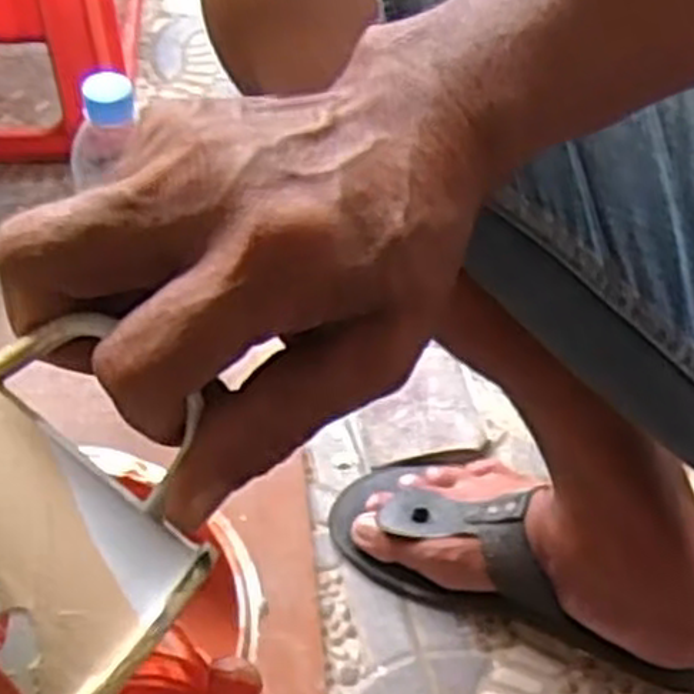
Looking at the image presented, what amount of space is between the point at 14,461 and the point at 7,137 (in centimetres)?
81.8

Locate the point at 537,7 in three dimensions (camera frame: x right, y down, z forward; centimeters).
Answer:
(5.4, -9.7, 29.1)

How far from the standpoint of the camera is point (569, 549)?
61.5cm

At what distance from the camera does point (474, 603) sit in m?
0.690

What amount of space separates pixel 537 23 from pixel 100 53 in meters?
0.705

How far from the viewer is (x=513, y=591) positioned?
0.664m

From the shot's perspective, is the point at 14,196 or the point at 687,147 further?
the point at 14,196

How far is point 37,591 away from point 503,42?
0.193 metres

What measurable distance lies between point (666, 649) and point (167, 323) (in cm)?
50.0

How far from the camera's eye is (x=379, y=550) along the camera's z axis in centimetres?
69.5

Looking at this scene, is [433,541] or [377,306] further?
[433,541]

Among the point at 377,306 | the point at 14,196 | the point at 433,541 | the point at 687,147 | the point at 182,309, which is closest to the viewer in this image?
the point at 182,309

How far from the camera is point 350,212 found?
243 mm

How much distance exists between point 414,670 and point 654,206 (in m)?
0.372

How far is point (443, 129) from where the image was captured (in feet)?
0.906

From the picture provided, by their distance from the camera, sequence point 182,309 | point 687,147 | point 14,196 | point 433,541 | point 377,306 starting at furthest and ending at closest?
point 14,196, point 433,541, point 687,147, point 377,306, point 182,309

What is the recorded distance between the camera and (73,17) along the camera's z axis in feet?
2.919

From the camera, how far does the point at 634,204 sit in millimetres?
433

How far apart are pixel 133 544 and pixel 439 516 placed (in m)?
0.474

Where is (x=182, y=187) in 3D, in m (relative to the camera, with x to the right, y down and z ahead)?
(-0.039, -0.038, 0.238)

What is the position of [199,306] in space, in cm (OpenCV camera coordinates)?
(-3.4, -0.9, 22.9)

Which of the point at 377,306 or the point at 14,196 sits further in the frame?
the point at 14,196

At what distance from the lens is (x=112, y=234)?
0.782ft
